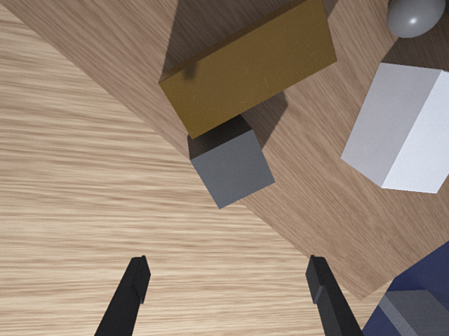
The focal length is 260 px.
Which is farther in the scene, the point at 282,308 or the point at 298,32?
the point at 282,308

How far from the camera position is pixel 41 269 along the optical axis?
10.53 inches

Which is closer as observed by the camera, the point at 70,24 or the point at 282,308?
the point at 70,24

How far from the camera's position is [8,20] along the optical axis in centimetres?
17.3

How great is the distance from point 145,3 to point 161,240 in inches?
8.49

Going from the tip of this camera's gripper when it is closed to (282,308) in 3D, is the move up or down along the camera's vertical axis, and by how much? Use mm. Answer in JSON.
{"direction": "down", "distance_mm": 152}

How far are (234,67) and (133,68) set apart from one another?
84mm

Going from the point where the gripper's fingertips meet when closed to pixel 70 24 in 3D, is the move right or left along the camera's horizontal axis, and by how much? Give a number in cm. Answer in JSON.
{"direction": "left", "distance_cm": 10.8}

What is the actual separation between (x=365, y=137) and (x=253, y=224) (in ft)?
0.47

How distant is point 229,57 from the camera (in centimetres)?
16.2

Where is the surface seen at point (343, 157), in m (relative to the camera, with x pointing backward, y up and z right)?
(-0.262, 0.010, 0.120)

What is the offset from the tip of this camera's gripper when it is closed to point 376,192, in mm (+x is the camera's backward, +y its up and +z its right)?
(-171, 19, 174)

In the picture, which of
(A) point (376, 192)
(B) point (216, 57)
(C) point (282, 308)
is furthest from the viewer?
(C) point (282, 308)

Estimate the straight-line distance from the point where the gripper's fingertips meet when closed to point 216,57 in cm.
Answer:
12.1

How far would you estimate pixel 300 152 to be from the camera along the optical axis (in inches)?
10.08

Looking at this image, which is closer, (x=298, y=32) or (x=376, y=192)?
(x=298, y=32)

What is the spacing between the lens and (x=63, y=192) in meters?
0.23

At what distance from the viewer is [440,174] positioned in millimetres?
217

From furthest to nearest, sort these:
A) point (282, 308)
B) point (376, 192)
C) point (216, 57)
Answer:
point (282, 308) → point (376, 192) → point (216, 57)

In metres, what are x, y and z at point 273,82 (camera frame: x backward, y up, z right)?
(-0.173, 0.058, 0.033)

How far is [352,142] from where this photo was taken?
25.0 centimetres

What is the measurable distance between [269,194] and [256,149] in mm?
95

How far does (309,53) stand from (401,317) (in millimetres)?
1748

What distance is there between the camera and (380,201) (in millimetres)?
304

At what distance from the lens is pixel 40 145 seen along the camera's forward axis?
0.697 ft

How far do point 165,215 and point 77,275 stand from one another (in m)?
0.12

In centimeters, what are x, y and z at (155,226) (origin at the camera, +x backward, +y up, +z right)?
(-26.7, -6.1, -7.1)
